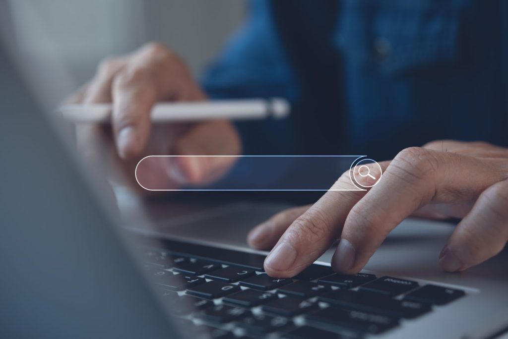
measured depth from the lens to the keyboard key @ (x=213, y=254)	15 inches
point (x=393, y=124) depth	26 inches
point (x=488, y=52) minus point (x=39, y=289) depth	13 inches
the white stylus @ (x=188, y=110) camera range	20 inches
